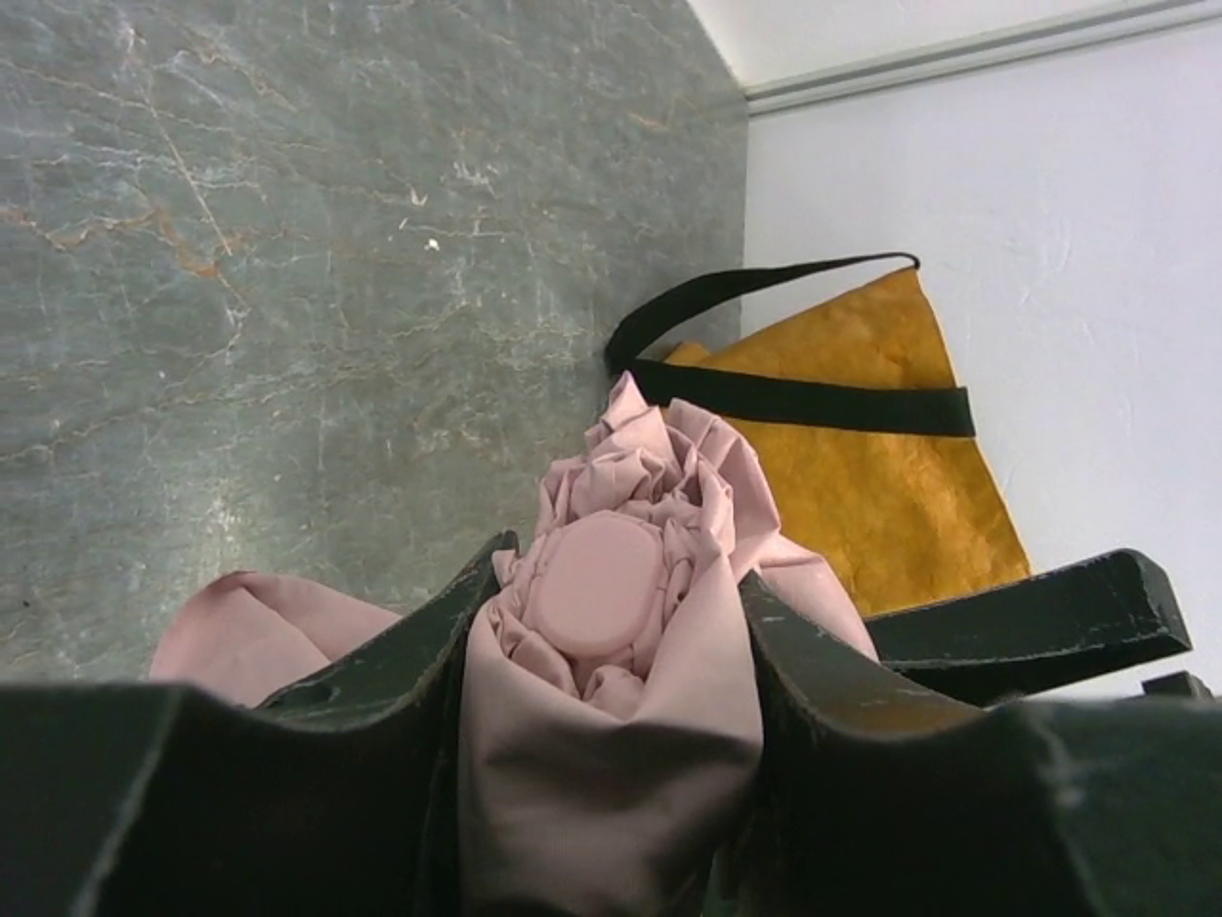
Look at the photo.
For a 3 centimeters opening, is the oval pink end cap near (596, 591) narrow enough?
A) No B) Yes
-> B
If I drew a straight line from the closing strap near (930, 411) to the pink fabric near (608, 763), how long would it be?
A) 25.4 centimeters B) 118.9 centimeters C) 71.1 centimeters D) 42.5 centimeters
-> D
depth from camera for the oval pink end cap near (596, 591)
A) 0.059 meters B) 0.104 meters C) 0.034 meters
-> B
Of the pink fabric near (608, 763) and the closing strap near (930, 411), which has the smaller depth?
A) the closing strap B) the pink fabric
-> B
